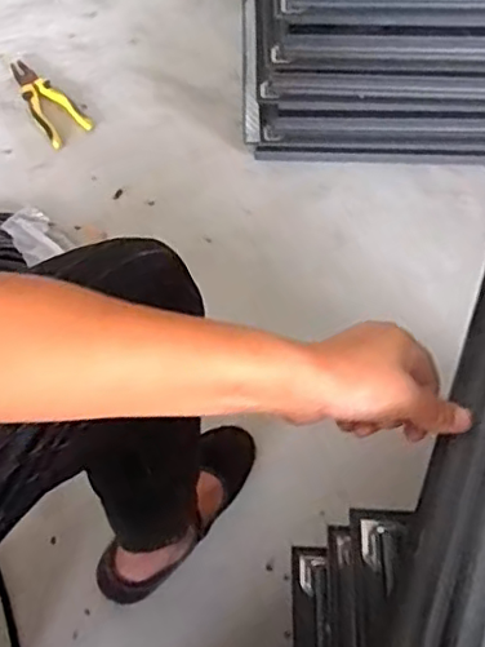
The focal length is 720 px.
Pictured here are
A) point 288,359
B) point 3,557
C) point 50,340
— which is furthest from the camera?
point 3,557

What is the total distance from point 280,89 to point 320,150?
0.155 meters

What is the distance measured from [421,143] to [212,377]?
822 mm

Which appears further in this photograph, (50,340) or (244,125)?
(244,125)

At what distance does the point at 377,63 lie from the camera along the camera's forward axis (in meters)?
0.956

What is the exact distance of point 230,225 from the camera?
109.3 cm

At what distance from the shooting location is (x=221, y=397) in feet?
1.358

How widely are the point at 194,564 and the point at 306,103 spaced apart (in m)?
0.632

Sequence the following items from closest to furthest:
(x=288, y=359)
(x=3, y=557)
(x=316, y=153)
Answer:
(x=288, y=359) < (x=3, y=557) < (x=316, y=153)

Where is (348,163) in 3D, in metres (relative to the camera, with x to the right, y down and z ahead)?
(0.166, -0.251, 1.136)

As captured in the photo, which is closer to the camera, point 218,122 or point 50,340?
point 50,340

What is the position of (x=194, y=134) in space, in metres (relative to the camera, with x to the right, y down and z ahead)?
(-0.077, -0.299, 1.138)

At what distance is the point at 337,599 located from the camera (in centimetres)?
57.5

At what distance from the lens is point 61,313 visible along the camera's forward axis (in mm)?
353

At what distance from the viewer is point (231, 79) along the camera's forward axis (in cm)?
116.7

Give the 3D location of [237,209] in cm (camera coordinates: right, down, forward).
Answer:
(-0.7, -17.3, 109.7)

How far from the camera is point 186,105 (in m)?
1.164

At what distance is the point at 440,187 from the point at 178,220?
0.415 metres

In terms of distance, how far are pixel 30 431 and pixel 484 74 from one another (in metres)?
0.813

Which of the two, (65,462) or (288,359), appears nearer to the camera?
(288,359)

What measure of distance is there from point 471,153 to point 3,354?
957 mm

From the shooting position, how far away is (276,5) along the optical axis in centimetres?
85.0

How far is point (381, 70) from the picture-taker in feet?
3.177
